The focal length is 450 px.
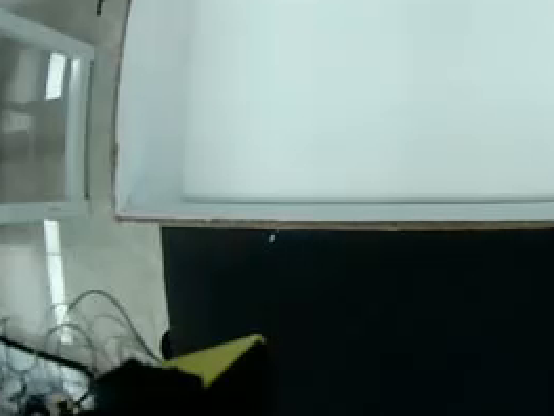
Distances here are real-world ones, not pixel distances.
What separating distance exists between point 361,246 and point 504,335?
141 millimetres

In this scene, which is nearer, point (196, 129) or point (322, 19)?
point (322, 19)

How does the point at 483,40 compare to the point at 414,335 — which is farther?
the point at 414,335

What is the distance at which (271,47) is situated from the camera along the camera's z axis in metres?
0.372

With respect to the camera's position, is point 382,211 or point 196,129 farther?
point 196,129

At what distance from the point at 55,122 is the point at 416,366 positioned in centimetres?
149.1

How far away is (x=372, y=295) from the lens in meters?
0.354

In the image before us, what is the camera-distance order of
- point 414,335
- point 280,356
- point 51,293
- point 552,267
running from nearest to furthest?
point 552,267 → point 414,335 → point 280,356 → point 51,293

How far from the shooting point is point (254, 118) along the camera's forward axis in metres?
0.380

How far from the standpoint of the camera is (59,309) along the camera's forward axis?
5.174 feet

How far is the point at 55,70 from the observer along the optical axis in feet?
4.671

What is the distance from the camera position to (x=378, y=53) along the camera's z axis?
34.1 cm

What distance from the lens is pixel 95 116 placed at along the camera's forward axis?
56.83 inches

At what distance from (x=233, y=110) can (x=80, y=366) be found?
1.523 metres

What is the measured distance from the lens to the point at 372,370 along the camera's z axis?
0.359 m

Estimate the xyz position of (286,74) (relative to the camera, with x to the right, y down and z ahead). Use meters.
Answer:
(0.004, -0.113, 0.368)

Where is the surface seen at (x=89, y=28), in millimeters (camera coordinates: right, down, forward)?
(-749, -627, 1455)

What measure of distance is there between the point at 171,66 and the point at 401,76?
20.0cm

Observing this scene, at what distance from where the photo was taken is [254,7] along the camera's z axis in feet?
1.234

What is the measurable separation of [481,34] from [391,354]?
279 millimetres

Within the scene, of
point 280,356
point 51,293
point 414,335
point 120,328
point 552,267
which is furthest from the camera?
point 51,293

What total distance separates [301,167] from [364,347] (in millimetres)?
161

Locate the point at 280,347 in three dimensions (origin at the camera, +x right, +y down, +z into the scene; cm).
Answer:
(-0.2, 12.4, 38.6)
